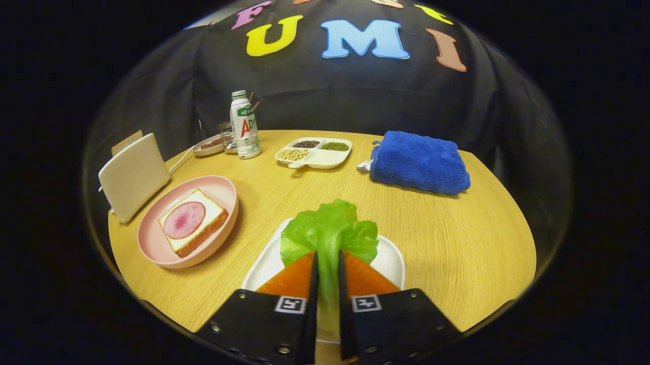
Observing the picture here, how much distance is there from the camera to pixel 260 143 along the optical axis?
1.615 feet

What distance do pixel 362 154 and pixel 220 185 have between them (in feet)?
1.013

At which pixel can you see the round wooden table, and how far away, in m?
(457, 238), 0.157 m

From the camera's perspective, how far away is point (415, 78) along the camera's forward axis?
406 mm

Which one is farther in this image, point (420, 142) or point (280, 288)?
point (420, 142)

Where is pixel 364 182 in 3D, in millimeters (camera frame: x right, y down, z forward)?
(59, -4, 272)

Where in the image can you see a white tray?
(392, 259)

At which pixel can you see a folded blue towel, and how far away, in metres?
[419, 162], 0.237 metres

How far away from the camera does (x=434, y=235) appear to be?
168mm

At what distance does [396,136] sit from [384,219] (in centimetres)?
18.9

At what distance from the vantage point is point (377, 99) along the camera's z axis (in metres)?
0.504

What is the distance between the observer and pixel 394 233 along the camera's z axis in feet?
0.592

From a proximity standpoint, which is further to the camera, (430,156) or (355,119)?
(355,119)

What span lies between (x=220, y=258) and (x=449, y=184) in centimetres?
36.3

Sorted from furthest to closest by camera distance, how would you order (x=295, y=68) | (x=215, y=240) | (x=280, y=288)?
(x=295, y=68)
(x=215, y=240)
(x=280, y=288)

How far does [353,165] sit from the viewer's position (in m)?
0.326

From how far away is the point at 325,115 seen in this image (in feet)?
1.938

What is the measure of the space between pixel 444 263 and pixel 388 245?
8.1 cm

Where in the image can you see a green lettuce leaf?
(329, 234)

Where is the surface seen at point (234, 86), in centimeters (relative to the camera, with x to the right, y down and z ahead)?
(-46.5, -55.1, 54.8)

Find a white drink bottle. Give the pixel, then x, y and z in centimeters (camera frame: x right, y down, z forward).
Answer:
(245,124), at (-20.8, -16.9, 33.7)

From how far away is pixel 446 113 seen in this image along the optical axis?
454 mm

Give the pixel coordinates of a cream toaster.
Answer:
[133,175]
